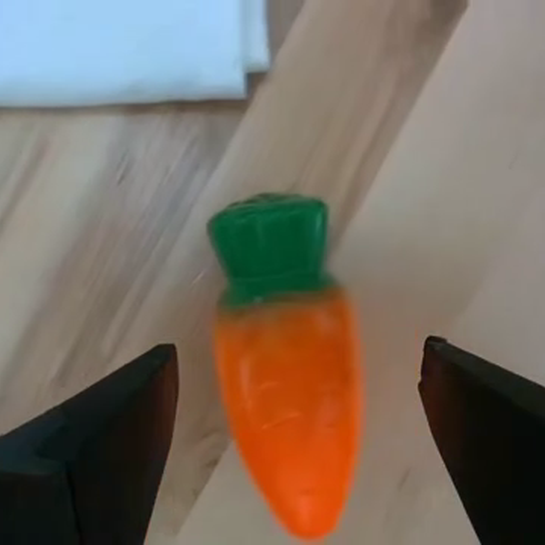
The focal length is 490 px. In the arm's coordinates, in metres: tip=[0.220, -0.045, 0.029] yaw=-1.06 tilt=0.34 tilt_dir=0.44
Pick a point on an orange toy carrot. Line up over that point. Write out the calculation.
Orange toy carrot: at (282, 385)
Where the gripper would land: (288, 351)
Error right in the image ≈ -0.002 m
Error up in the image ≈ -0.009 m
Image right, in the arm's axes = (cos(yaw), sin(yaw)) = (cos(-1.06), sin(-1.06)) = (0.489, -0.872)
Image up, in the arm's axes = (-sin(yaw), cos(yaw)) = (0.872, 0.489)
Move = error right × image right + error up × image up = -0.002 × (0.489, -0.872) + (-0.009) × (0.872, 0.489) = (-0.009, -0.003) m
Target = tip + move = (0.220, -0.045) + (-0.009, -0.003) = (0.211, -0.048) m
Distance to move = √((-0.009)² + (-0.003)²) = 0.009 m
Lined up already (within 0.02 m)? 0.009 < 0.02, so yes
